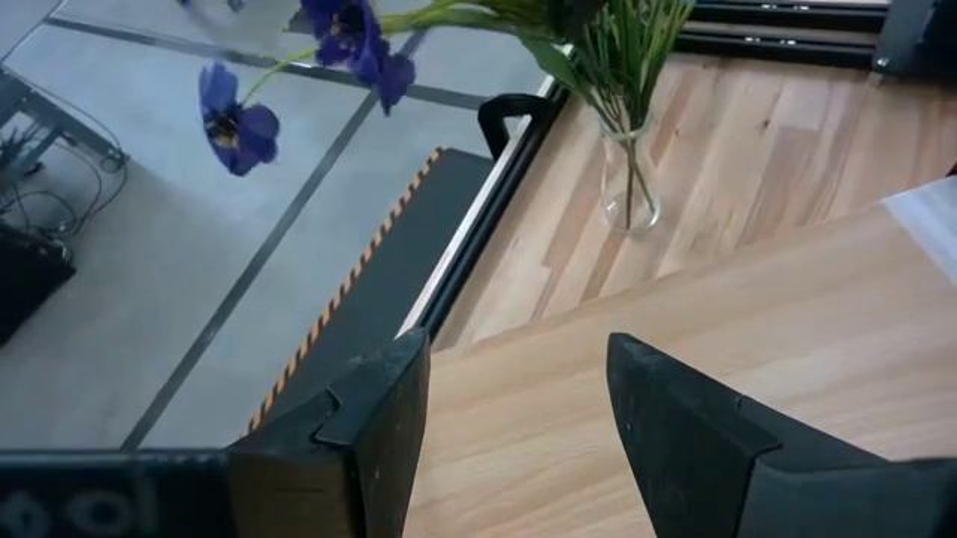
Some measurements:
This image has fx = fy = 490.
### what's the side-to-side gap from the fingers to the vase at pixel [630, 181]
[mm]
132 mm to the right.

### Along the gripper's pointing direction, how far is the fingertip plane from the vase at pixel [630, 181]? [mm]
372 mm.

